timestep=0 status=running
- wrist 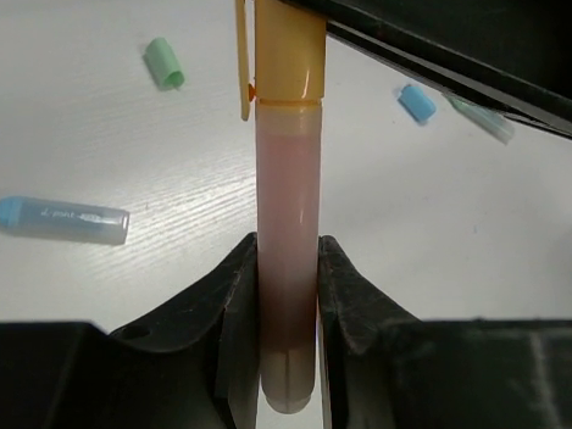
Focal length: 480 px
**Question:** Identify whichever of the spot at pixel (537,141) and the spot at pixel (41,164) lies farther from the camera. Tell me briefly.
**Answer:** That would be the spot at pixel (537,141).

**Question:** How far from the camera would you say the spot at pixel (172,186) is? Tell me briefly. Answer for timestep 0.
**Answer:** About 393 mm from the camera.

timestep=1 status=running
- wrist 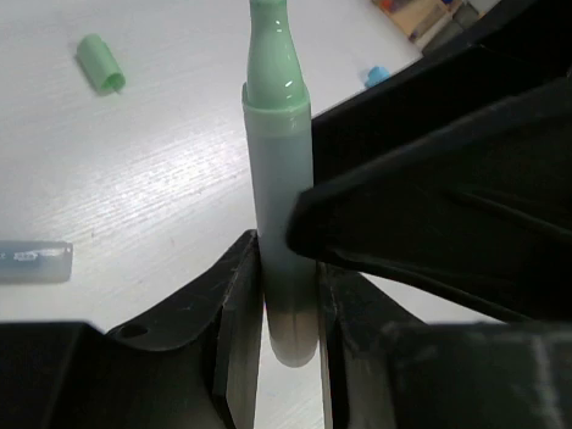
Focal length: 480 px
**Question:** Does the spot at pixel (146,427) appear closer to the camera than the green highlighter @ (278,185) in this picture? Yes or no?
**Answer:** Yes.

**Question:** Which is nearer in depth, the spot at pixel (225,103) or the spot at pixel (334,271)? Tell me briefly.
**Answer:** That's the spot at pixel (334,271).

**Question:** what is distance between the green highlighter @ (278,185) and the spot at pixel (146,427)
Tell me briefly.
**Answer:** It's about 66 mm.

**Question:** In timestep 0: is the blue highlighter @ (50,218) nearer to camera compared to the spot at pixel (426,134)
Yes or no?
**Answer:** Yes.

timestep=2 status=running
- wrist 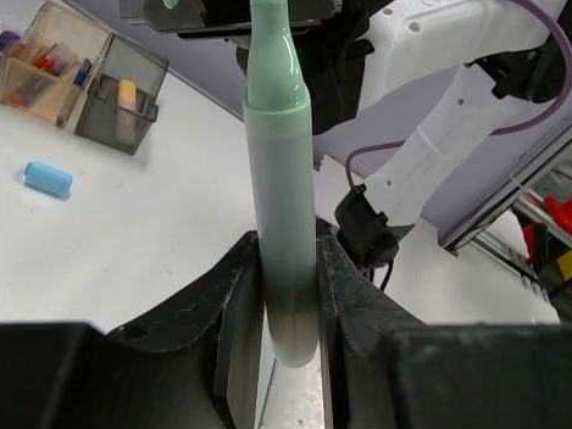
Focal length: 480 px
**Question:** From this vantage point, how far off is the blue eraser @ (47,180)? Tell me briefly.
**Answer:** 487 mm from the camera.

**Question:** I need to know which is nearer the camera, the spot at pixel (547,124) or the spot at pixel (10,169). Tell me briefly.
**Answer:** I'd say the spot at pixel (10,169).

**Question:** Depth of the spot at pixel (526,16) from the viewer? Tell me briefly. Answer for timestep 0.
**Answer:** Roughly 78 mm.

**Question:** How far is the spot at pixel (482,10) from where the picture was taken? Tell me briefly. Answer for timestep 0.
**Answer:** It's about 79 mm away.

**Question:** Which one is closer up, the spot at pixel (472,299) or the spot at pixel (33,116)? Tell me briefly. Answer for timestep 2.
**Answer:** The spot at pixel (33,116) is closest.

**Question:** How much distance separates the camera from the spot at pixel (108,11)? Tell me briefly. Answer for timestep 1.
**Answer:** Looks like 397 mm.

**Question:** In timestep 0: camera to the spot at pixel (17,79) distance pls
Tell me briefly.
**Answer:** Looks like 377 mm.

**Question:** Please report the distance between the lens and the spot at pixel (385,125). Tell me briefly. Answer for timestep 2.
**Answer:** Roughly 836 mm from the viewpoint.

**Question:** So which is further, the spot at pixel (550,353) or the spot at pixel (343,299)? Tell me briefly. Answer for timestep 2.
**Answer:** The spot at pixel (343,299) is deeper.

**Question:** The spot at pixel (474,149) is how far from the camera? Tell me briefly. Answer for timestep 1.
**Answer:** Roughly 91 mm.

